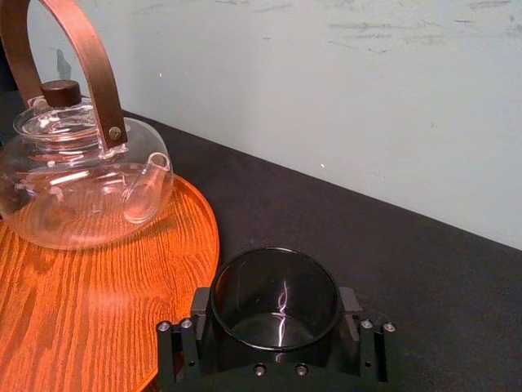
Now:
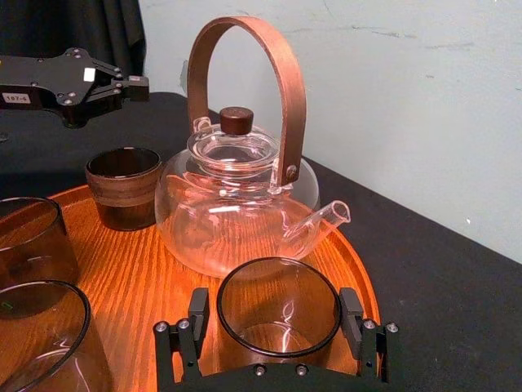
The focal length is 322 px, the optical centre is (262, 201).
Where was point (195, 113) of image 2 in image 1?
[29, 93]
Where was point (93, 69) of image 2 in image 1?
out of view
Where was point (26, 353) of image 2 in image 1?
out of view
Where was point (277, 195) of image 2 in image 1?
[110, 159]
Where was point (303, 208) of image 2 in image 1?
[141, 168]
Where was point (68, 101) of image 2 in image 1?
out of view
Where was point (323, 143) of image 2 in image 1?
[198, 116]
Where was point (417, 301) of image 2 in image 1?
[265, 237]
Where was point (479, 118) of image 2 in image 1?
[308, 71]
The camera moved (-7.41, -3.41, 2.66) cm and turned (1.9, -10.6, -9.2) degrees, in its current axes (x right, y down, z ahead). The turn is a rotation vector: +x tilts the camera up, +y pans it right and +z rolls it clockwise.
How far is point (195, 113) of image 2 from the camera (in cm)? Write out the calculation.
Same point in image 1: (29, 93)
Lens distortion: small
Corrected for the turn = (29, 93) rotated by (-1.9, 10.6, 9.2) degrees = (128, 87)
Parallax in x = 128 − 195 = -67 px
Pixels from centre = 128 − 262 = -134 px
Depth = (focal length × move right − pixels from centre × move ahead) ÷ parallax = (322 × (-7.41) − (-134) × 2.66) ÷ (-67) = (-2386.02 − (-356.44)) ÷ (-67) = -2029.58 ÷ (-67) = 30.3 cm
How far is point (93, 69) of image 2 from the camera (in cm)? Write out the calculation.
Same point in image 1: out of view, so can't triangulate
Depth by eye ≈ 29.8 cm
